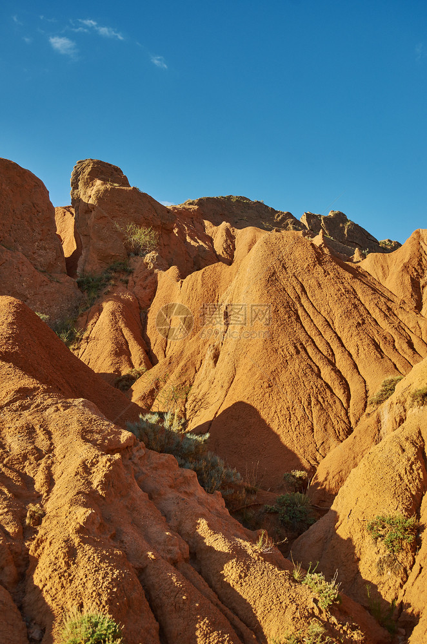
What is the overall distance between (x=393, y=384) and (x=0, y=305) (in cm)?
1120

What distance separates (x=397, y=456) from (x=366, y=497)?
2.89 ft

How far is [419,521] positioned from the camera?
7.18m

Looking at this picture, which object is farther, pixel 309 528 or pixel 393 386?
pixel 393 386

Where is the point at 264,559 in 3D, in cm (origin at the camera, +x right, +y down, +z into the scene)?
(68, 318, 615)

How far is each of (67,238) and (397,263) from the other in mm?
25947

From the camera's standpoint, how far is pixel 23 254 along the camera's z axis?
26250 mm

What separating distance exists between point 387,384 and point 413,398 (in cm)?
531

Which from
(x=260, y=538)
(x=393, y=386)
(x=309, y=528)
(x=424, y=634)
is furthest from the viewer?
(x=393, y=386)

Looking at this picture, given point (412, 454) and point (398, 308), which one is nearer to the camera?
point (412, 454)

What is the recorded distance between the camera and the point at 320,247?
2188 centimetres

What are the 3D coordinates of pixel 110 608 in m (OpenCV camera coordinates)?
(-1.03, 2.87, 4.60)

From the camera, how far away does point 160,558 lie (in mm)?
5570

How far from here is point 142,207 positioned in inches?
1218

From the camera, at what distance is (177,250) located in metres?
32.8

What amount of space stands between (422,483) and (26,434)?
6334mm

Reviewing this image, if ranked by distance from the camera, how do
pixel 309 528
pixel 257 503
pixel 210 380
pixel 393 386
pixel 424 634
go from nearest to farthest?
pixel 424 634
pixel 309 528
pixel 257 503
pixel 393 386
pixel 210 380

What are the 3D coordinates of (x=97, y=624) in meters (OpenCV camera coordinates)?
(-1.11, 2.92, 4.43)

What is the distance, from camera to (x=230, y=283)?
70.1 feet

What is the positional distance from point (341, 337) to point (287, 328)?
6.48 feet

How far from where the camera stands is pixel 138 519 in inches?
245

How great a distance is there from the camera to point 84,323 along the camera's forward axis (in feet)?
80.5

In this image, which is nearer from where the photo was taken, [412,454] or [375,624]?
[375,624]
